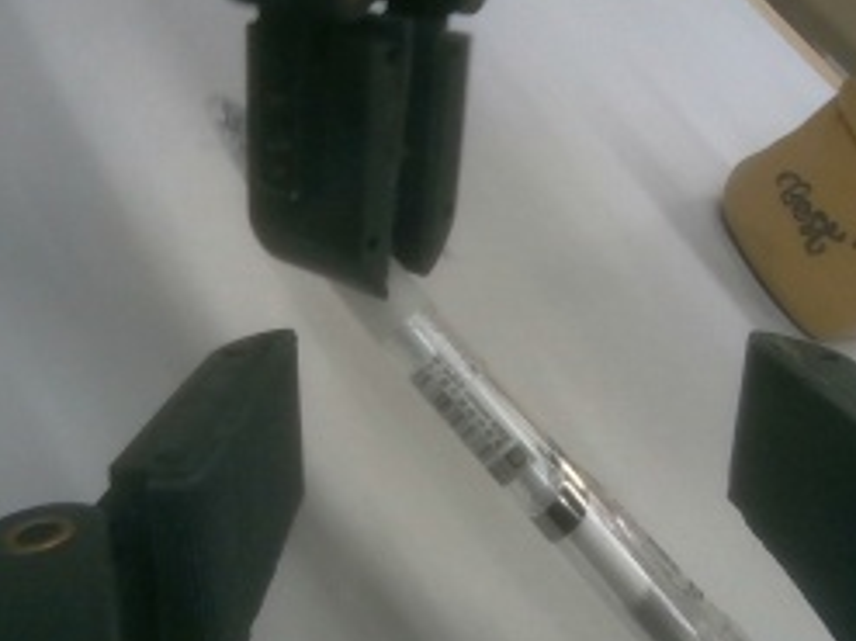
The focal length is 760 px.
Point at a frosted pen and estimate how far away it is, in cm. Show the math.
Position in the image: (580, 517)
Endpoints: (546, 536), (597, 489)
Size in the image = sqrt((597 - 546)**2 + (536 - 489)**2) = 69 px
True size ~ 1.2 cm
Distance from the camera = focal length * true size / size in the image = 760 * 1.2 / 69 = 13.2 cm
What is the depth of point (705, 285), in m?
0.267
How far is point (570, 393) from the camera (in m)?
0.208
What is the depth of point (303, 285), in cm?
18.9
